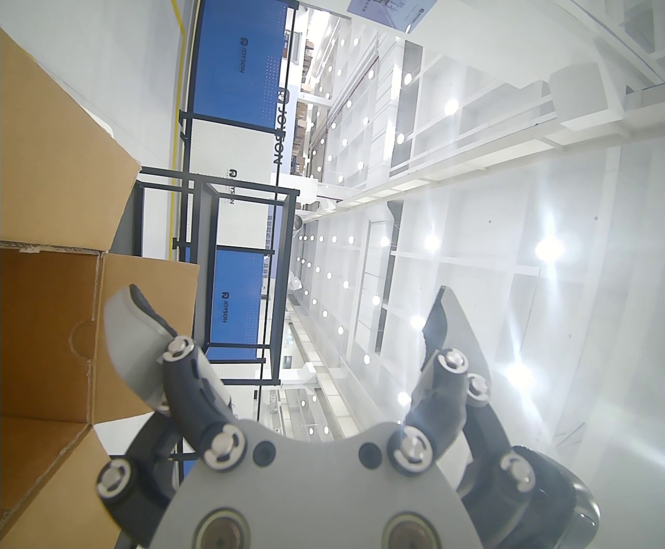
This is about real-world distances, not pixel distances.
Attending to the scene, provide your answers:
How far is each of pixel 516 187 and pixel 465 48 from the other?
2.09m

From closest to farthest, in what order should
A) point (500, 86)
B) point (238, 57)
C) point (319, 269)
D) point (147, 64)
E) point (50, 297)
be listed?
point (50, 297) < point (147, 64) < point (238, 57) < point (500, 86) < point (319, 269)

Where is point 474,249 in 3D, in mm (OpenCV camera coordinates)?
(2594, -490, 4062)

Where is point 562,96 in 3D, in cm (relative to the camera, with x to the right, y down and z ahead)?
(318.2, -236.5, 289.0)

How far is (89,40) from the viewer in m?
1.09

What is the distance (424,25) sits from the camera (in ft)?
8.26

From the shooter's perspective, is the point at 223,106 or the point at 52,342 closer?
the point at 52,342

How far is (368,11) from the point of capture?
248.5cm

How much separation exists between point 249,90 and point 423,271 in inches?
150.51

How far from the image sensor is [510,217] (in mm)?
3704

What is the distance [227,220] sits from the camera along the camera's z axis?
289.0 cm

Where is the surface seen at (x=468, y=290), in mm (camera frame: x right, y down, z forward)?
(2483, 180, 4032)

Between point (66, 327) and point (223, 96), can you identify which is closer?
point (66, 327)

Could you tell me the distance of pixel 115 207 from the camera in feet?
0.92

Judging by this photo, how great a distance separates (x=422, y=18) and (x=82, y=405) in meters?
3.90

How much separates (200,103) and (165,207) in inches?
47.34

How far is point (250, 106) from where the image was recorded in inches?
107.27

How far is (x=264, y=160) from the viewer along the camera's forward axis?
2932mm

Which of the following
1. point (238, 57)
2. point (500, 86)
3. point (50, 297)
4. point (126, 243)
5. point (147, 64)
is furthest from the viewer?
point (500, 86)

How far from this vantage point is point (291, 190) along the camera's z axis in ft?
3.03

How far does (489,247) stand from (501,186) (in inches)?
38.59

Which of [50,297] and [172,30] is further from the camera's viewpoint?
[172,30]

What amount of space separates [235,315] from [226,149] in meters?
1.98
